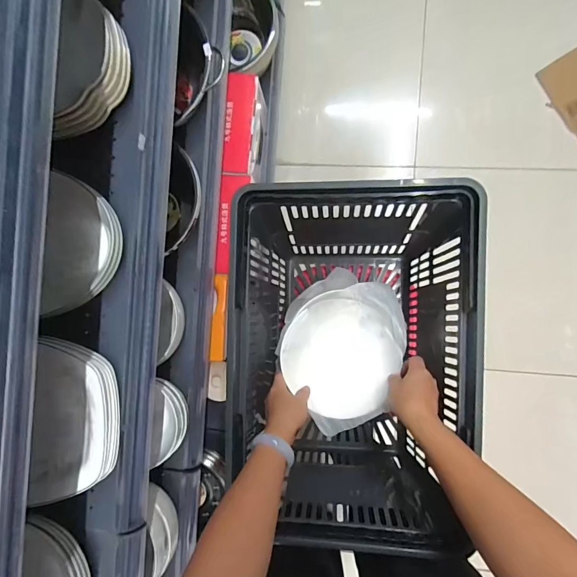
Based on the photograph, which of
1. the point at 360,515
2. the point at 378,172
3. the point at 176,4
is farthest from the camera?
the point at 378,172

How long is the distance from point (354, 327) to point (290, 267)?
19.7cm

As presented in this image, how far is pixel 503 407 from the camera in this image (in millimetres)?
1353

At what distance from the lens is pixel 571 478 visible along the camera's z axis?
111.7cm

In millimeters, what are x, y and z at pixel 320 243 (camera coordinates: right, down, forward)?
(55, -74, 670)

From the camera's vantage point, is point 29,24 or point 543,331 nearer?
point 29,24

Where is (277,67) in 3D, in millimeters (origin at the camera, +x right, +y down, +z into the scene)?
(-29, -587, 1094)

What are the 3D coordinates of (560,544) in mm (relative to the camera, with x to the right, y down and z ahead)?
(238, 224, 314)

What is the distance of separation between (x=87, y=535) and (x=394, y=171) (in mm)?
1137

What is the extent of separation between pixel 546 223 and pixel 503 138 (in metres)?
0.617

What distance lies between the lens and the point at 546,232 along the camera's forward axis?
1.326 meters

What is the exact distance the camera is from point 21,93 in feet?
1.092

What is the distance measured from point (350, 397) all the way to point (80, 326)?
0.406 m

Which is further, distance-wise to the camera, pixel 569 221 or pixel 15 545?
pixel 569 221

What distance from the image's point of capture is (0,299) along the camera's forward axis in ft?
1.024

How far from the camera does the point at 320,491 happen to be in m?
0.558

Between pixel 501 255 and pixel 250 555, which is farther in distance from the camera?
pixel 501 255

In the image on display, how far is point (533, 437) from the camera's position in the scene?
1248mm

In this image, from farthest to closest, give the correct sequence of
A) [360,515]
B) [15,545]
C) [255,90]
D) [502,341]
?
[502,341], [255,90], [360,515], [15,545]

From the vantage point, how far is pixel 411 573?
1.447 ft

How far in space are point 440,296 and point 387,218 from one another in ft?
0.450

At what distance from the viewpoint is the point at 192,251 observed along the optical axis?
0.774 meters

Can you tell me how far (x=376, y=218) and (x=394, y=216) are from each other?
0.025 m
